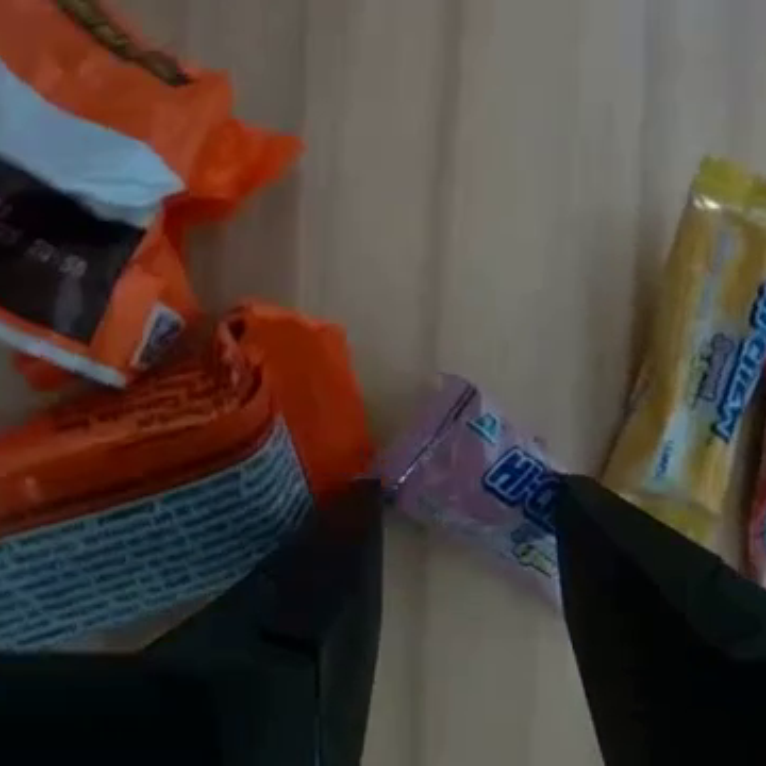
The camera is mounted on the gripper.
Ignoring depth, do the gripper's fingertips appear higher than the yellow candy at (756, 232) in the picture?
no
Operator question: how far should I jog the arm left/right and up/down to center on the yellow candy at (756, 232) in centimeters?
4.9 to the right, then 4.0 up
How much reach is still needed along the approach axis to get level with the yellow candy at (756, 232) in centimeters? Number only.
1.6
